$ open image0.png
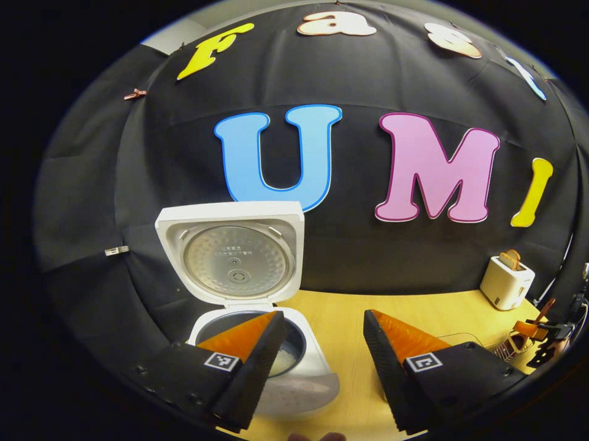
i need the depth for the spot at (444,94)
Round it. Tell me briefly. 27 centimeters from the camera.
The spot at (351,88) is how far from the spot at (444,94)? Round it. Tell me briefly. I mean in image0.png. Just about 24 centimeters.
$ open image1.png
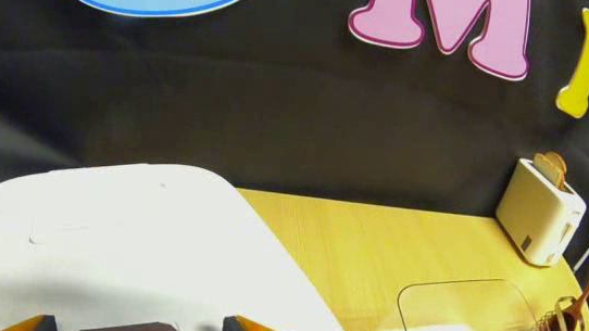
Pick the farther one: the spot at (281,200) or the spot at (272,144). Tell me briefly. The spot at (281,200).
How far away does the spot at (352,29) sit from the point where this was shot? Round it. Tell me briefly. Roughly 45 centimeters from the viewpoint.
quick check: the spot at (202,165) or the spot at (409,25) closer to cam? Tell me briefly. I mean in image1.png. The spot at (409,25).
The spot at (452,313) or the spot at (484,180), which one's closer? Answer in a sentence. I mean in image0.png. The closer one is the spot at (484,180).
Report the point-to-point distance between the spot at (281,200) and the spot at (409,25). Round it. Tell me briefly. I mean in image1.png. 42 centimeters or so.
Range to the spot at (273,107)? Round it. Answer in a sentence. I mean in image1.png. The camera is 52 centimeters from the spot at (273,107).
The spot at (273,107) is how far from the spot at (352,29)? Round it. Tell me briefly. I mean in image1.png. roughly 18 centimeters
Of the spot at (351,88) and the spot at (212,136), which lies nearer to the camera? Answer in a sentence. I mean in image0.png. The spot at (351,88) is closer.
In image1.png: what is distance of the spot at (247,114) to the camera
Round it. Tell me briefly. 53 centimeters, roughly.
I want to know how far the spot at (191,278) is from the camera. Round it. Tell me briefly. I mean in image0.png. Somewhere near 33 centimeters.
